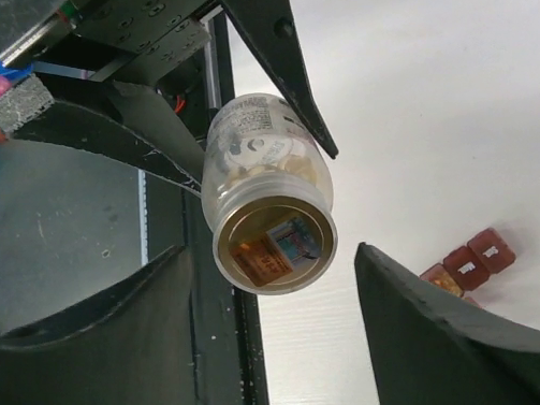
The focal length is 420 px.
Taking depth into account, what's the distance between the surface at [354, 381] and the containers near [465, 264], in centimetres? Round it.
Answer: Somewhere around 16 cm.
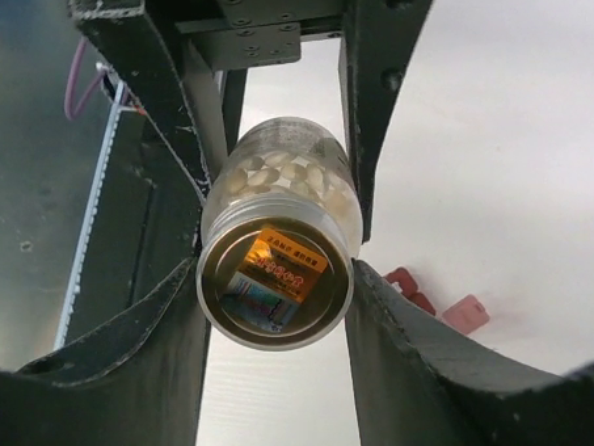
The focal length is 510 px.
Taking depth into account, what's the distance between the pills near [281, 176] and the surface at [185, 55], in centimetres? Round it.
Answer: Somewhere around 6 cm.
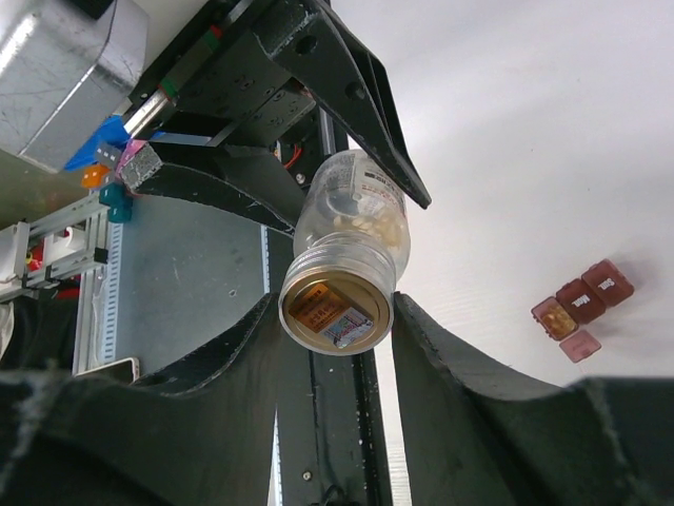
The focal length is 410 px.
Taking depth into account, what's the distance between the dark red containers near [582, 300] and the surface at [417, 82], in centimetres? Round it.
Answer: Somewhere around 35 cm.
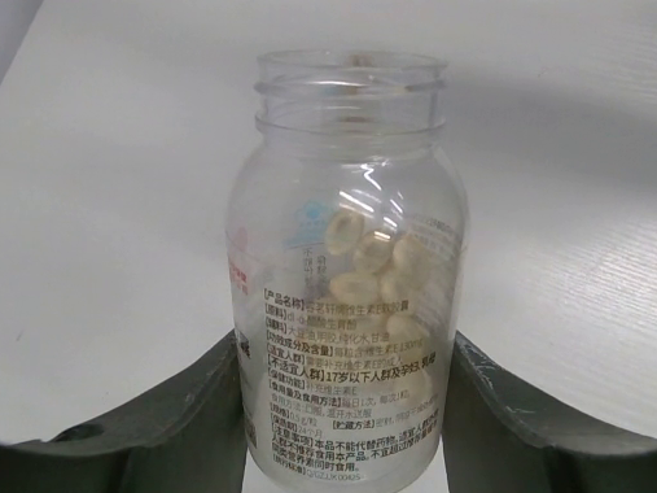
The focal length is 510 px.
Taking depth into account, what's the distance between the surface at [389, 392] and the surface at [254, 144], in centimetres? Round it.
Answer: Somewhere around 37 cm.
